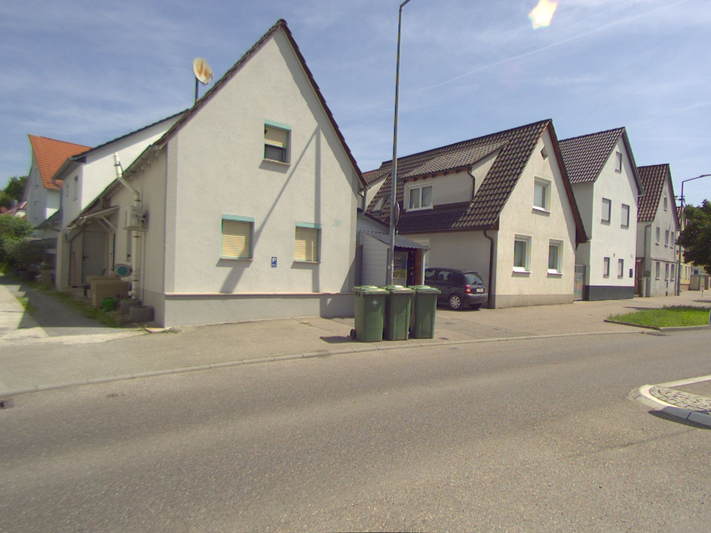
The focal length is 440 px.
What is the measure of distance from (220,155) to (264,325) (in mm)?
3875

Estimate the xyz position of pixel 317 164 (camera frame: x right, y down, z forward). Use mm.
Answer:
(-982, -2604, 11705)

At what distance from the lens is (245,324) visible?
9.58 metres

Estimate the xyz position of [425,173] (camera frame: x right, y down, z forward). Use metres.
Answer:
(3.20, -4.05, 19.76)

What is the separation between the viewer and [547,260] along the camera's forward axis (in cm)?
1945

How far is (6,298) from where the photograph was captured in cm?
1268

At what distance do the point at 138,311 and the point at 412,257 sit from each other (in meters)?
7.18

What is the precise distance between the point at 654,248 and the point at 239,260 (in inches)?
1139

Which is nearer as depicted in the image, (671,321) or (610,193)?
(671,321)

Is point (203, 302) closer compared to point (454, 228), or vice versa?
point (203, 302)

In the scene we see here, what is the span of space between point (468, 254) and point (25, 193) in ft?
146

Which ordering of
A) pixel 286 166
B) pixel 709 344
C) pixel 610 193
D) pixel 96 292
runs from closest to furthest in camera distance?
pixel 709 344, pixel 286 166, pixel 96 292, pixel 610 193

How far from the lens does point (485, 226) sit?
1667cm

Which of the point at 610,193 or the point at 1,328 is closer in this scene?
the point at 1,328

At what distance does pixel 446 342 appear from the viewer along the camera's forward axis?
8560 millimetres

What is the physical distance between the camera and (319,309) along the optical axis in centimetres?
1161

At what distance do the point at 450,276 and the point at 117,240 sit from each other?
1095 centimetres

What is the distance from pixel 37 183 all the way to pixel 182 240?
118ft

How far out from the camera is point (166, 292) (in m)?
9.46

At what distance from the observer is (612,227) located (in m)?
23.4

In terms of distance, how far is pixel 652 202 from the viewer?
27697 millimetres

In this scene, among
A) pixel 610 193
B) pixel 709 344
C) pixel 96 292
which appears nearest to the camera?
pixel 709 344

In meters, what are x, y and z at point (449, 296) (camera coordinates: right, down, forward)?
(3.31, 1.03, 15.14)
